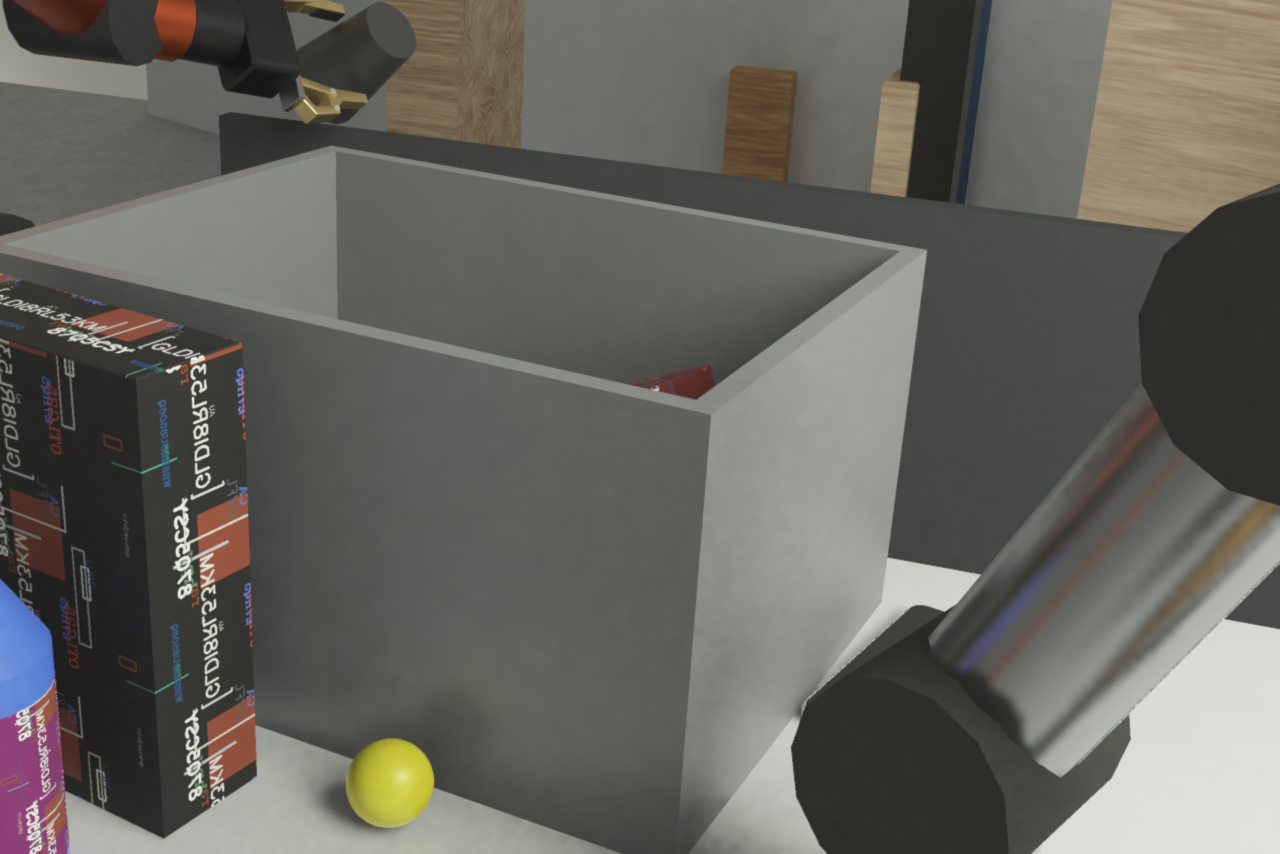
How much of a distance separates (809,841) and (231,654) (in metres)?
0.279

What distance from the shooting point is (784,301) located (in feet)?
3.044

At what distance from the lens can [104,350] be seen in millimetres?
667

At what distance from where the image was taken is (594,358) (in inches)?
39.22

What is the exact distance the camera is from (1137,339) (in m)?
1.283

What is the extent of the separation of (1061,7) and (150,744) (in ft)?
10.292

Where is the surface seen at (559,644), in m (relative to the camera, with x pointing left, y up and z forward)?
(0.035, -0.096, 0.709)

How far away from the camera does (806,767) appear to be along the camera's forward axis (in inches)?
23.58

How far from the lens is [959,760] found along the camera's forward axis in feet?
1.812

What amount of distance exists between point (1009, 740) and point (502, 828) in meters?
0.278

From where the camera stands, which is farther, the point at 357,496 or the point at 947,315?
the point at 947,315

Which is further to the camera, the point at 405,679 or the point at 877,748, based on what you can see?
the point at 405,679

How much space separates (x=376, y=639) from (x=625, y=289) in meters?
0.304

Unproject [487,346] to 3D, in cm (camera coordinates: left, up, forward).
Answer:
(9.7, 5.1, 102.9)

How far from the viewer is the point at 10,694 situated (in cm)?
62.9

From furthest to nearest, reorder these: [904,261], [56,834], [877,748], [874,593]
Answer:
[874,593]
[904,261]
[56,834]
[877,748]

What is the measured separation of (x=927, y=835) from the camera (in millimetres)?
570

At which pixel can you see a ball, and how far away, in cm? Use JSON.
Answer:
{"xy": [389, 783], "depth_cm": 71.8}
